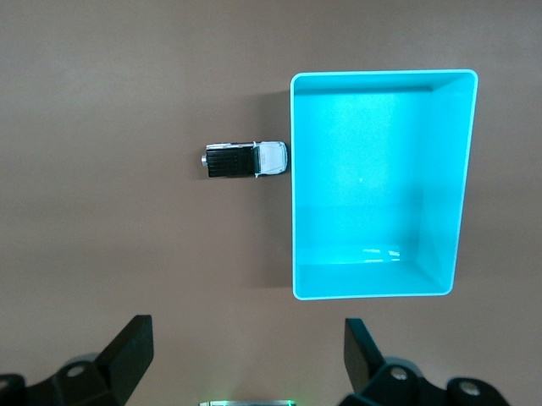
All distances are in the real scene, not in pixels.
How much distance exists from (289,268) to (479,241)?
0.34 metres

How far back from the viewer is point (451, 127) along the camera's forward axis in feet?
1.49

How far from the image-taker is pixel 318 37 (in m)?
0.49

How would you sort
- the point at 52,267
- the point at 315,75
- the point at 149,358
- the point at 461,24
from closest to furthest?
the point at 149,358
the point at 315,75
the point at 461,24
the point at 52,267

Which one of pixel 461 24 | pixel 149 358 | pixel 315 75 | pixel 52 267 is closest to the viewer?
pixel 149 358

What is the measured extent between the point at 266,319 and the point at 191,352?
161 millimetres

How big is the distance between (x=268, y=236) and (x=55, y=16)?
1.542 feet

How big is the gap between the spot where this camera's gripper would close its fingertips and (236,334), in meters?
0.49

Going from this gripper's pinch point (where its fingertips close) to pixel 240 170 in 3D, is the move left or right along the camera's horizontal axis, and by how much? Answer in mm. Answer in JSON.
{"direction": "left", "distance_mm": 40}

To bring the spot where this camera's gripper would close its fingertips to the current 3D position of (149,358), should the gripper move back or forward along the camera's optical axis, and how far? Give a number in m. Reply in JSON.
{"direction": "back", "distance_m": 0.019}

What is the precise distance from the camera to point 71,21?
0.48 meters

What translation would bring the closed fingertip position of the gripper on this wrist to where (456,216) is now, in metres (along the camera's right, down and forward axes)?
(0.265, -0.043, 0.289)

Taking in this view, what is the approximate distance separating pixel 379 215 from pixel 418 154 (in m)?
0.12

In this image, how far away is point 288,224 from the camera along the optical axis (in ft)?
1.86

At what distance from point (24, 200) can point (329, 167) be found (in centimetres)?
52.0

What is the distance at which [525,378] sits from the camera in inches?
25.55

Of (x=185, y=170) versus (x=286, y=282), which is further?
(x=286, y=282)

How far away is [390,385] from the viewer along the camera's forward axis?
99 mm

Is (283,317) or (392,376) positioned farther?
(283,317)

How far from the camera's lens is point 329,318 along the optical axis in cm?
61.2

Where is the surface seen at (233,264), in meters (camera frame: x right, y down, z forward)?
(-0.071, 0.107, 0.584)

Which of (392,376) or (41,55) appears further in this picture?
(41,55)

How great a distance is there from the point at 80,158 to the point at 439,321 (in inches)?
27.66

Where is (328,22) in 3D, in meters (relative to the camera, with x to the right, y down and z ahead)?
(0.083, -0.274, 0.489)

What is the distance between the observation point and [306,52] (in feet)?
1.64

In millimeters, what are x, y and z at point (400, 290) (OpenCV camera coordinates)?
(191, 130, 491)

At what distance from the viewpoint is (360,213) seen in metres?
0.56
